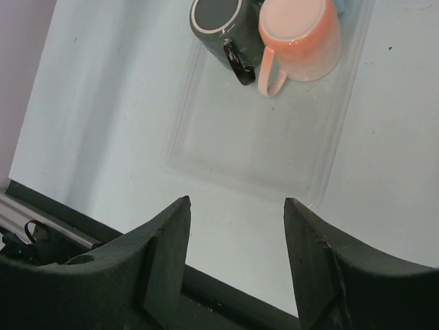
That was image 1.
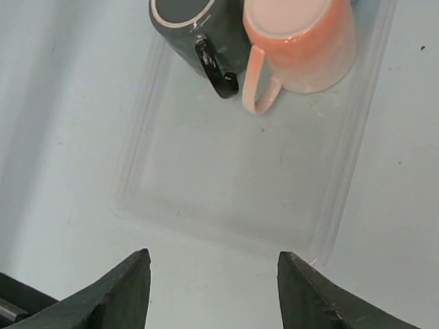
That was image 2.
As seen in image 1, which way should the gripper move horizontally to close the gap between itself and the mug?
Right
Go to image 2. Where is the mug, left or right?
Right
